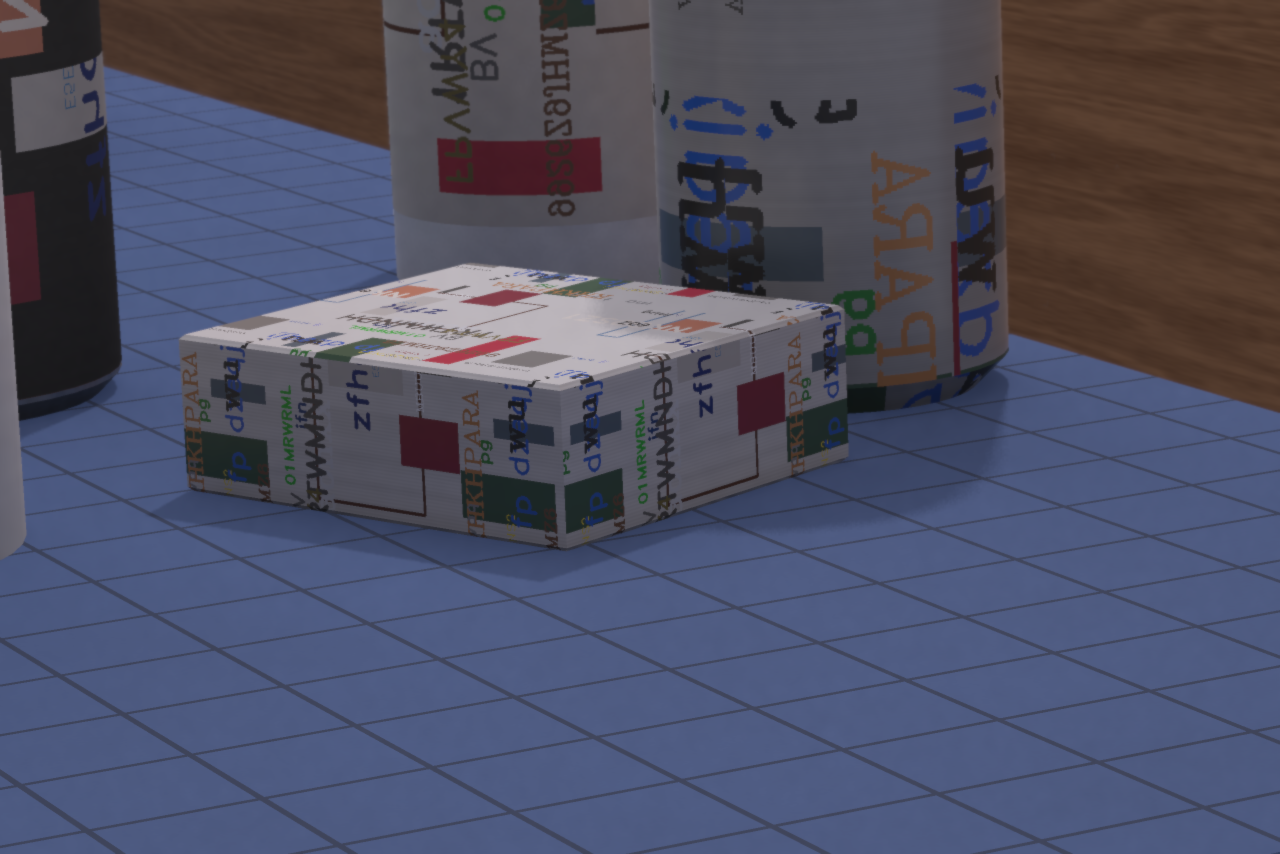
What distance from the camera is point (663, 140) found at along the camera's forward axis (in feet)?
2.909

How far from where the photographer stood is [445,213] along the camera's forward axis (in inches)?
39.63

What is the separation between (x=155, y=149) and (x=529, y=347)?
42.1 centimetres

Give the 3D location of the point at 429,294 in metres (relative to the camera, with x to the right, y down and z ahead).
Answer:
(-0.038, -0.024, 0.862)

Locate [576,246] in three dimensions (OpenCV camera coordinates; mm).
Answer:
(-13, -38, 1001)

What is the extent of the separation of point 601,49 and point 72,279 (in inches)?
5.62

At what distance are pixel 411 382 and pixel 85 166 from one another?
130mm

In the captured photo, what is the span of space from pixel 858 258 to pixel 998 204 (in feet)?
0.114

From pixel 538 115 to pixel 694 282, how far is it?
121 mm

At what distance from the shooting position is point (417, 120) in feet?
3.306

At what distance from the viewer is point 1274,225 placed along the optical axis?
4.352ft

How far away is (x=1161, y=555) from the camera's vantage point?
0.770m

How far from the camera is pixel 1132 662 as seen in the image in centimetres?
70.8

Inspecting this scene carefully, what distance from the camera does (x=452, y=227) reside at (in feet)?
3.302

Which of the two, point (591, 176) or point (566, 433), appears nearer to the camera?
point (566, 433)

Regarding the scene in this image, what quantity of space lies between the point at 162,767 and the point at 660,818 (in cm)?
7.7

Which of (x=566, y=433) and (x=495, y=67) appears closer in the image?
(x=566, y=433)

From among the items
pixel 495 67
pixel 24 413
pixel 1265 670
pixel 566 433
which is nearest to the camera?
pixel 1265 670

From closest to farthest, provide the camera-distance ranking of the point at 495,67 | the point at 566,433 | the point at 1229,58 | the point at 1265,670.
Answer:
the point at 1265,670 < the point at 566,433 < the point at 495,67 < the point at 1229,58

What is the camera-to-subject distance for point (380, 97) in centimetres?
184.8

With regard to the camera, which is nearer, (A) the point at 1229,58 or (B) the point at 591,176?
(B) the point at 591,176

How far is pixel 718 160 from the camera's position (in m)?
0.873

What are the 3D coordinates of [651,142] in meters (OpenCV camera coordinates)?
(0.002, -0.059, 1.003)
